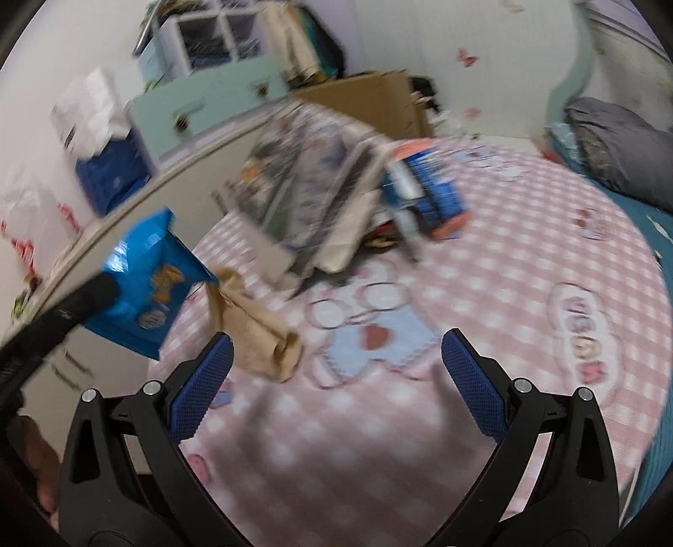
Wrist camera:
Operator: Which sits closer to the camera, point (239, 184) or point (455, 419), in this frame? Answer in a sentence.
Robot: When point (239, 184) and point (455, 419) are compared by distance to the camera, the closer is point (455, 419).
Operator: From point (239, 184), how far is point (455, 419), in cm? Roughly is fine. Tell me briefly.
Robot: Straight-line distance, point (239, 184) to point (455, 419): 23 cm.
Operator: Could you estimate how far point (508, 344) is from the camera, in cm? Roughly is fine. Tell me briefly.
Robot: From the lens, point (508, 344) is about 13 cm away.
